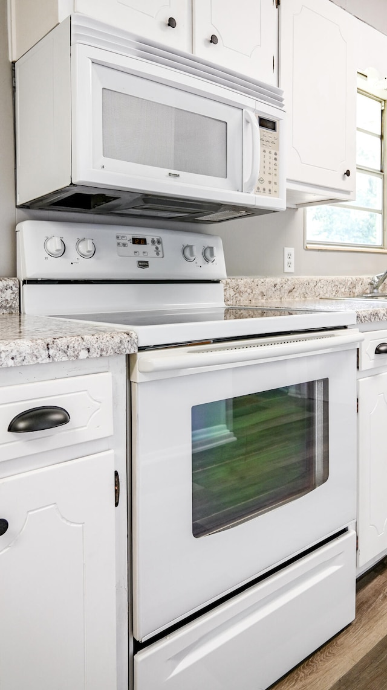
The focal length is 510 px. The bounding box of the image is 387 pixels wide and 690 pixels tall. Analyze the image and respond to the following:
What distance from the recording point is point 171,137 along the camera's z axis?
1345 millimetres

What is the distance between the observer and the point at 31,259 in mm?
1365

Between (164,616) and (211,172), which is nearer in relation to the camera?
(164,616)

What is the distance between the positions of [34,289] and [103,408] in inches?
24.1

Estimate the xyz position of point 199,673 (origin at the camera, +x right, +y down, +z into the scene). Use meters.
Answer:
(0.01, 0.70, 1.08)

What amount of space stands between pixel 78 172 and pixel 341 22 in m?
1.49

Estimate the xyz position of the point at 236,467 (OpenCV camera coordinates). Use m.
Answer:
(0.10, 0.28, 1.17)

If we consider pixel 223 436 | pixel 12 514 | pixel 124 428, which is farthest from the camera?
pixel 223 436

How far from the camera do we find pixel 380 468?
5.49ft

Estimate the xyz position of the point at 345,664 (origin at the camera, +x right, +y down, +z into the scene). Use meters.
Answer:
(0.41, 0.86, 1.37)

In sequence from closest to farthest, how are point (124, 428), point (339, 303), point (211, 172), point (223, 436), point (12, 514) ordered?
point (12, 514), point (124, 428), point (223, 436), point (211, 172), point (339, 303)

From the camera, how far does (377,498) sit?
1663 millimetres

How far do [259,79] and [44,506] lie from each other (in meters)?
1.43

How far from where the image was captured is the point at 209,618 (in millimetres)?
1092

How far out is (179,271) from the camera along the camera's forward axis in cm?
168

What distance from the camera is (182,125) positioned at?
1363mm

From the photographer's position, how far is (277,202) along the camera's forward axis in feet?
5.23

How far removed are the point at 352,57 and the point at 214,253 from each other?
106 centimetres

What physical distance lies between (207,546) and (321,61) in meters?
1.79

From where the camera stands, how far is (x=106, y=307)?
1509 millimetres

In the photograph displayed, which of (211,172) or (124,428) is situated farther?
(211,172)

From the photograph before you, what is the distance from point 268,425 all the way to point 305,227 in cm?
138
